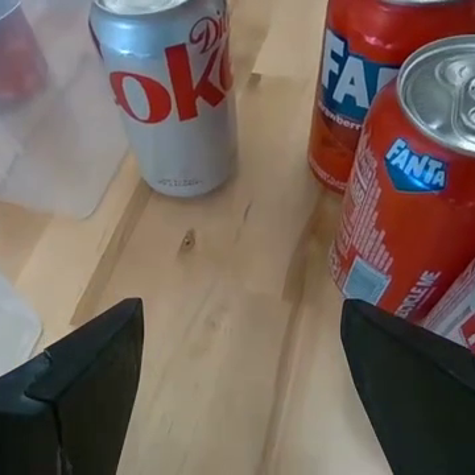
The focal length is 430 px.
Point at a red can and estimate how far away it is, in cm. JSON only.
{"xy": [379, 31], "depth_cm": 16.8}
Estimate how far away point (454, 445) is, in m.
0.066
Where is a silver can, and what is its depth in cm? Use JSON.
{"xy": [158, 37], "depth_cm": 17.6}
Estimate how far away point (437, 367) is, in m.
0.070
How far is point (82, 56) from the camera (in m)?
0.226
